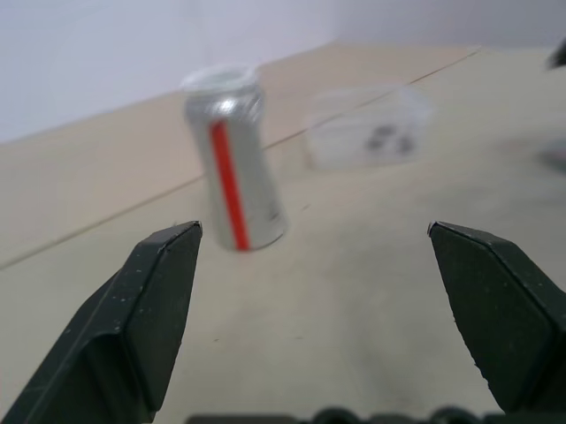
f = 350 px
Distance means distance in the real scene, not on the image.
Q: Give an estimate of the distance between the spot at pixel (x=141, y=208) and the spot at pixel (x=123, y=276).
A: 233 millimetres.
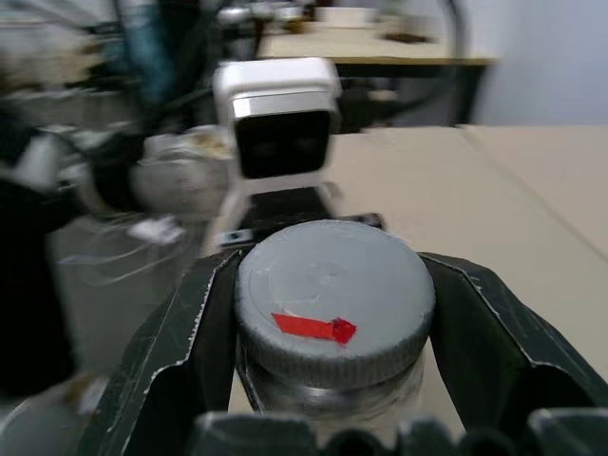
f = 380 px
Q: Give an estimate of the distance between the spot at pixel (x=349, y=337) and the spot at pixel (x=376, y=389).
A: 13 millimetres.
